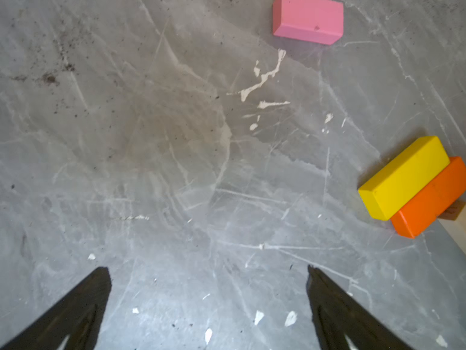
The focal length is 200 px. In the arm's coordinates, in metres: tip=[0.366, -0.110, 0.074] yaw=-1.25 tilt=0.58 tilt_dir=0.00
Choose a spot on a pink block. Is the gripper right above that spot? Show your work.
Pink block: pixel (308, 18)
Spot straight below the gripper: (188, 240)
Error right in the image ≈ 0.100 m
Error up in the image ≈ 0.172 m
Image right, in the arm's axes = (cos(yaw), sin(yaw)) = (cos(-1.25), sin(-1.25)) = (0.315, -0.949)
Image up, in the arm's axes = (-sin(yaw), cos(yaw)) = (0.949, 0.315)
Move = error right × image right + error up × image up = 0.100 × (0.315, -0.949) + 0.172 × (0.949, 0.315) = (0.195, -0.041) m
New position = tip + move = (0.366, -0.110) + (0.195, -0.041) = (0.561, -0.151) m
Distance to move = √(0.195² + (-0.041)²) = 0.199 m
Lined up (within 0.02 m)? 0.199 ≥ 0.02, so no
